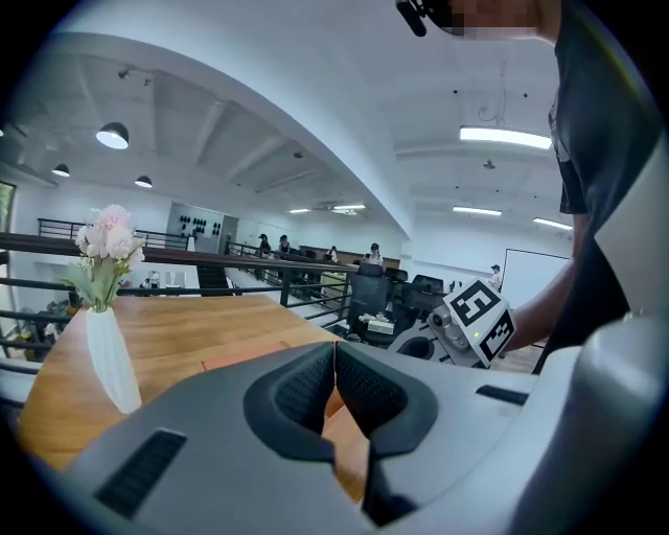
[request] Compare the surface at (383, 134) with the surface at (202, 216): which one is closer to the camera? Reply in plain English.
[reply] The surface at (383, 134) sits closer.
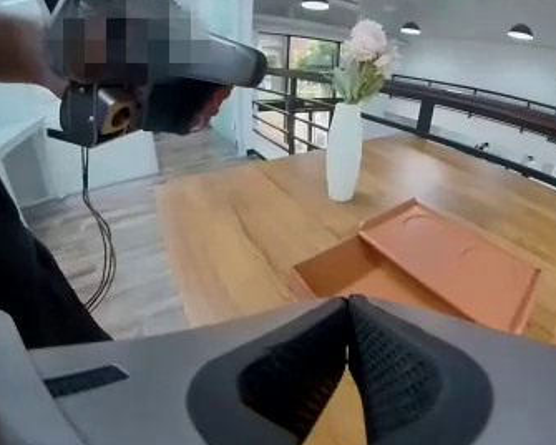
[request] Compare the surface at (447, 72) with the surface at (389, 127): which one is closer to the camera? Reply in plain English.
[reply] The surface at (389, 127) sits closer.
